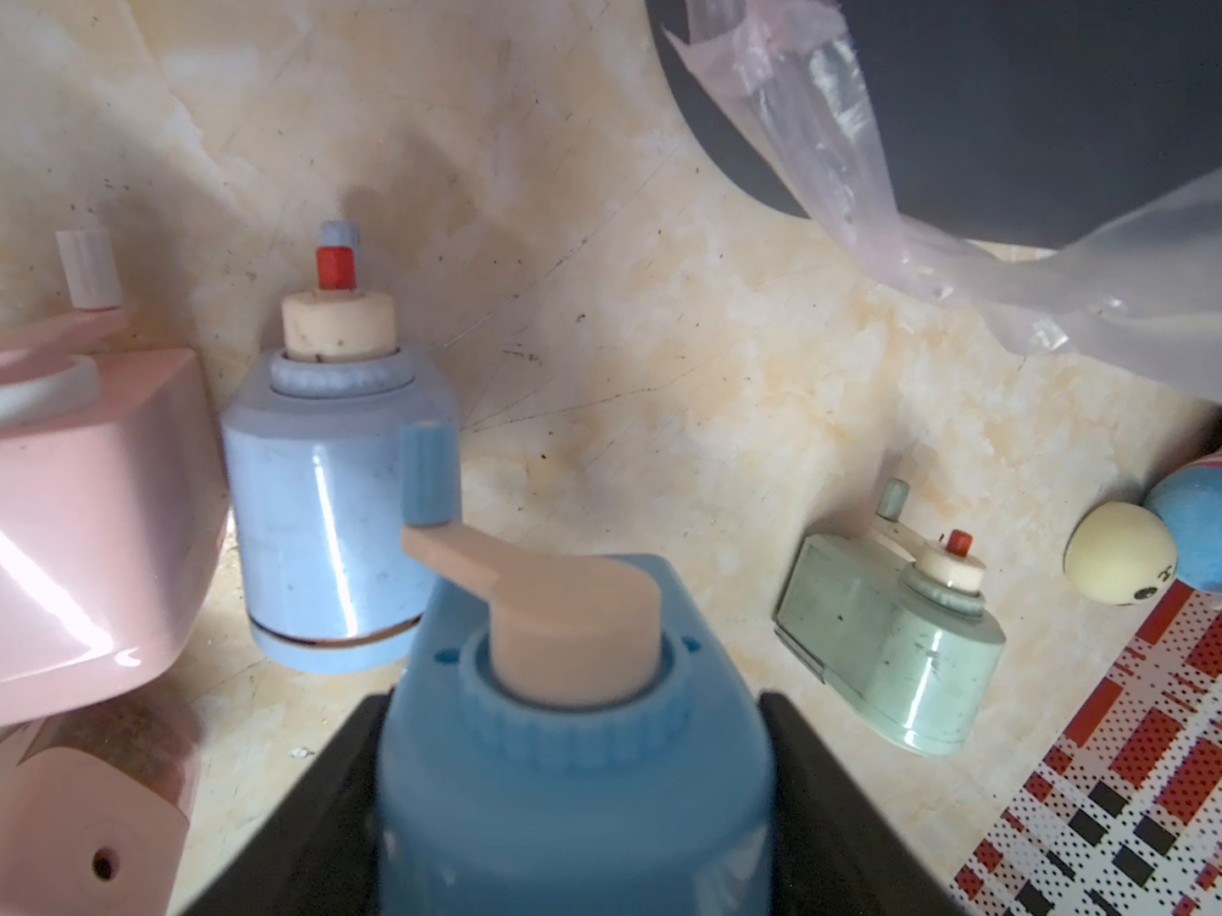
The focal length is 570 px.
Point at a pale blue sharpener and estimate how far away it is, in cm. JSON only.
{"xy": [542, 812], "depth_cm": 6.8}
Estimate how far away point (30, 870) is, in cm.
14.9
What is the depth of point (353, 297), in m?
0.14
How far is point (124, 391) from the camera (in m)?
0.14
